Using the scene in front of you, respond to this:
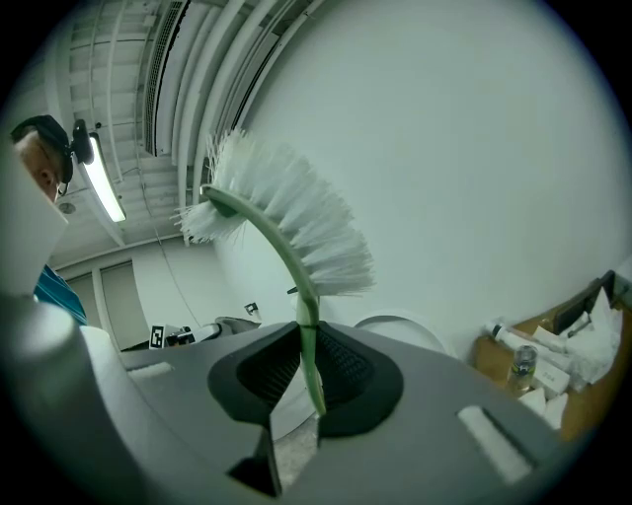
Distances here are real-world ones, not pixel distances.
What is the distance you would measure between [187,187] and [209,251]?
1.358m

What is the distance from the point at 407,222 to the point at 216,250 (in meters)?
2.762

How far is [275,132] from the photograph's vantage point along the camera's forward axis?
760 millimetres

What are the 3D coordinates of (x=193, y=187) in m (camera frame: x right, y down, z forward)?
(-1.357, -0.679, 1.332)

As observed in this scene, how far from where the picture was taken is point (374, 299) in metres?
0.522

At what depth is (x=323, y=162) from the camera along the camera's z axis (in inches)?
23.04

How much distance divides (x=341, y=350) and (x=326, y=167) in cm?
64.6

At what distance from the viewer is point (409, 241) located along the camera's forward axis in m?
0.418

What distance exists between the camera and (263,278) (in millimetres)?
1292

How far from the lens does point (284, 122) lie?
0.691 metres

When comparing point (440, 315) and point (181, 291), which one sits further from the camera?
point (181, 291)

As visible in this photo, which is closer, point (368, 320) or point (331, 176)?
point (368, 320)

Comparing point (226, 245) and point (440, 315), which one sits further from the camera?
point (226, 245)

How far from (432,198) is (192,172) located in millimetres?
1926

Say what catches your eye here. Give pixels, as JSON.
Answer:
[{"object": "white bristles", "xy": [289, 219]}]

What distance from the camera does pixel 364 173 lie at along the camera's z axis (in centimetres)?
47.9

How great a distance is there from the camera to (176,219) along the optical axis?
1.705 m

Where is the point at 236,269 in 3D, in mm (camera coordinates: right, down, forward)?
(-986, 269, 1757)
